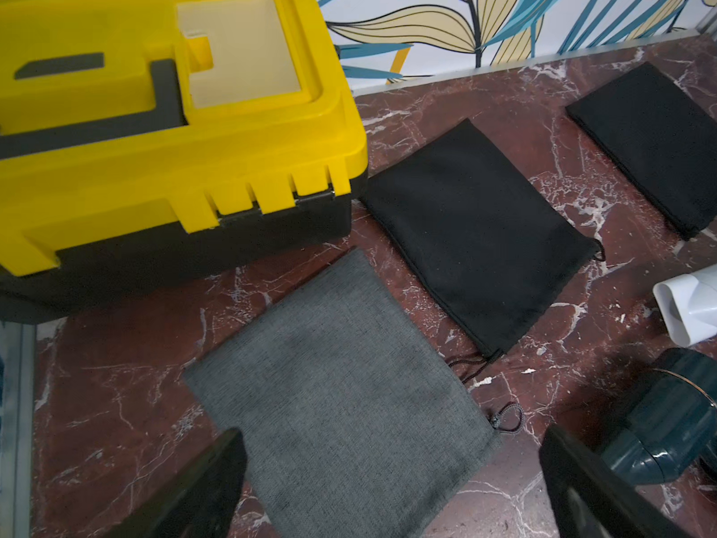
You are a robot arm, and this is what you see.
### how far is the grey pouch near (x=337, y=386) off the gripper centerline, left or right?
Best guess: 0.058 metres left.

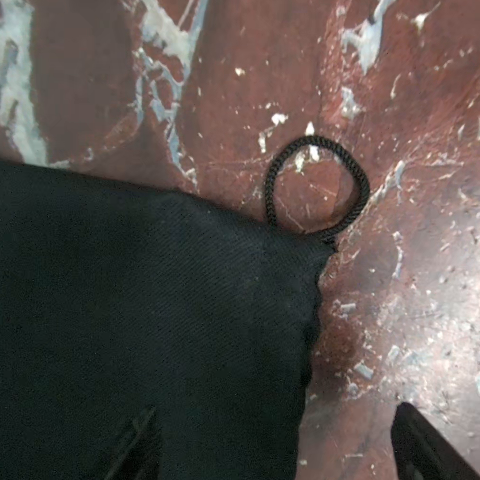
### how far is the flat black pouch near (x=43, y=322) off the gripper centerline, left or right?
Best guess: 0.095 metres left.

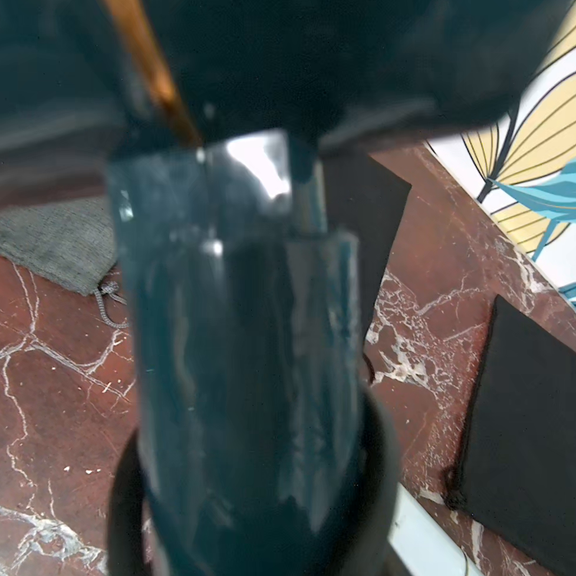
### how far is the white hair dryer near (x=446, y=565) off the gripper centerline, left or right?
Best guess: 0.130 metres right.

